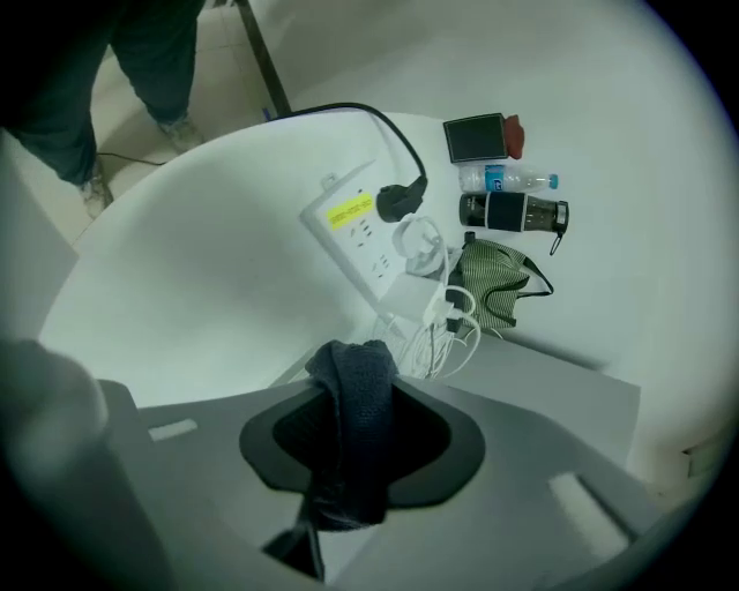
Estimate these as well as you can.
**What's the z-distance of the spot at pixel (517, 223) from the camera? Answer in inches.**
12.0

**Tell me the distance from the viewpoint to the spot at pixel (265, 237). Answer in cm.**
12.0

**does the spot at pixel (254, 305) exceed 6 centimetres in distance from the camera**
Yep

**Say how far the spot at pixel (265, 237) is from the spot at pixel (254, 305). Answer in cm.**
5.5

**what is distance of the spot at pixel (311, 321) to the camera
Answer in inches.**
6.6

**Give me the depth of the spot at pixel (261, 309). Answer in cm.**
13.1

